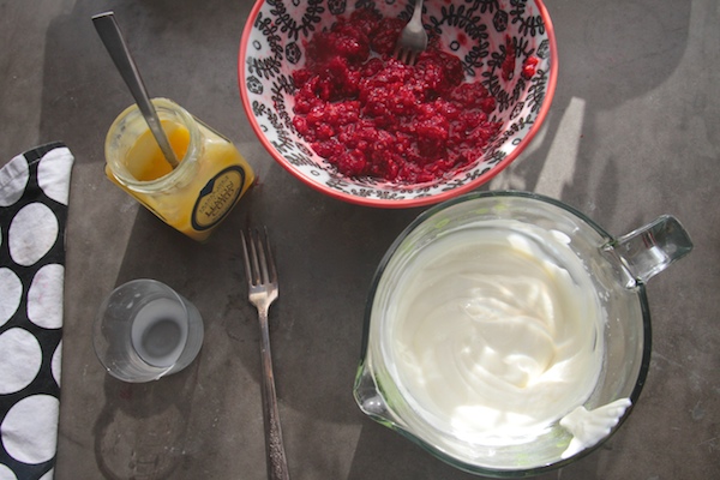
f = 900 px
Please estimate how far the glass jar at pixel (184, 183) lies from the metal spoon at pixel (132, 78). Round it. Tell me briefly.
About 0.08 metres.
Roughly how far is the glass measuring pitcher at pixel (508, 348) from the small clear glass at pixel (147, 331) in the actual scene? Round it. Tell me briefly.
Looks like 0.26 metres.
Looking at this photo, what's the depth of the glass measuring pitcher? Round it. Tell me briefly.
0.57 metres from the camera.
Is the small clear glass farther from the camera than the metal spoon, or is it the other way around? Tell me briefly.
My answer is the small clear glass.
